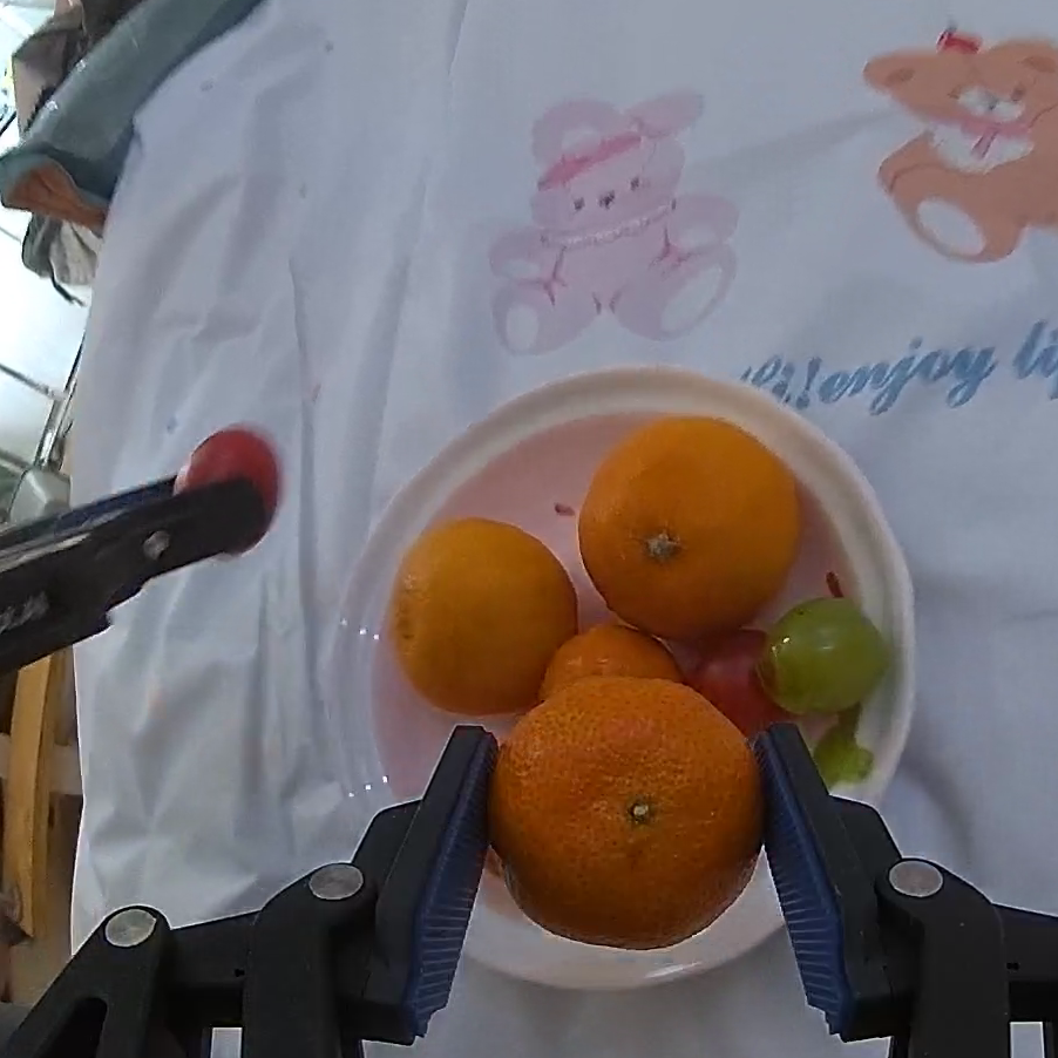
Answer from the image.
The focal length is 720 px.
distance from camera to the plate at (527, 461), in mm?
The camera is 254mm from the plate at (527, 461).
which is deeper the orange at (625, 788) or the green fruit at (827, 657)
The green fruit sits farther back.
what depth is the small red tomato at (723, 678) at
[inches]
Around 7.6in.
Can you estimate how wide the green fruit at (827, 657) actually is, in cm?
I'd say 3.1cm.
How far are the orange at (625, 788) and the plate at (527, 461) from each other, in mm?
roughly 173mm
